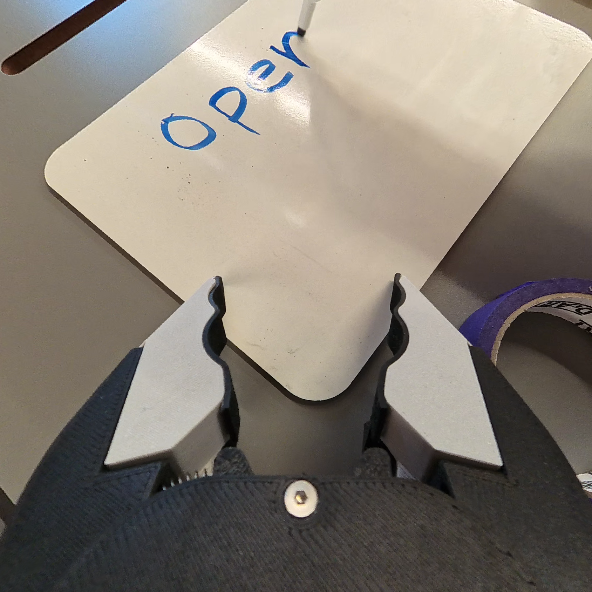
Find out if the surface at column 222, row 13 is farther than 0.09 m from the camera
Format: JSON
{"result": true}

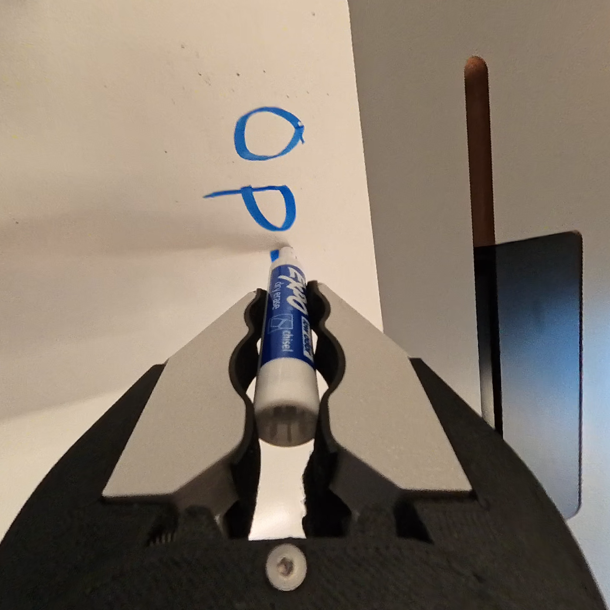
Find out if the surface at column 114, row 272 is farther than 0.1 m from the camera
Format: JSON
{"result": true}

